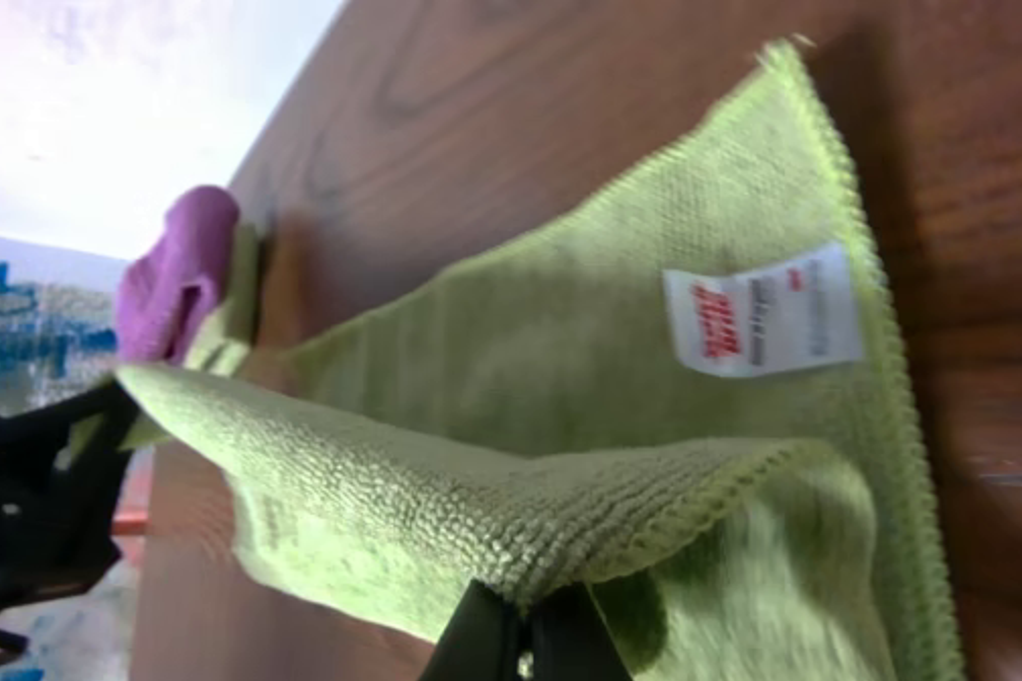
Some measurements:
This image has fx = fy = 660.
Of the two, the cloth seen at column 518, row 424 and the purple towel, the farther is the purple towel.
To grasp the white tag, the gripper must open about 2 centimetres.
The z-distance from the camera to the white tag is 12 centimetres.
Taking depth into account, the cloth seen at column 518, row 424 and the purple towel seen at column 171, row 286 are 35 centimetres apart.
